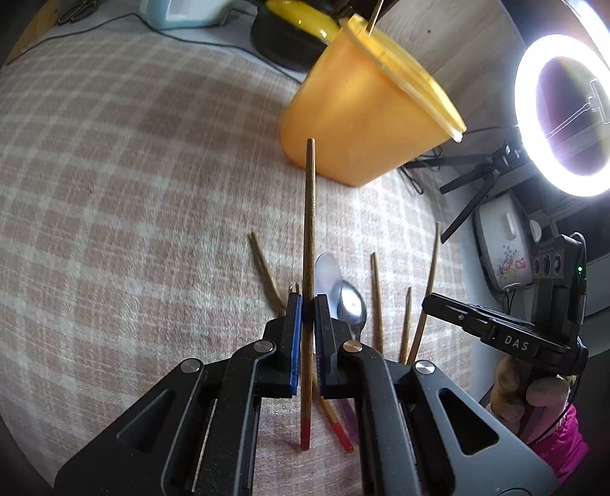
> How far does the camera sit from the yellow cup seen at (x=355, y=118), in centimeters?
Approximately 16.1 centimeters.
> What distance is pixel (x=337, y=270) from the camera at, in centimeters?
Looks like 21.4 centimeters.
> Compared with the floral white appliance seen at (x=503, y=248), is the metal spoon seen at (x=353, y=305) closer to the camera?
yep
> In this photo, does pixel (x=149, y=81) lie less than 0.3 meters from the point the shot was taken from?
yep
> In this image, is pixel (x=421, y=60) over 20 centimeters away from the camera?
yep
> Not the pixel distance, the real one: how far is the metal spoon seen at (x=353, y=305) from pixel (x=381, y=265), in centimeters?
Roughly 7.2 centimeters.
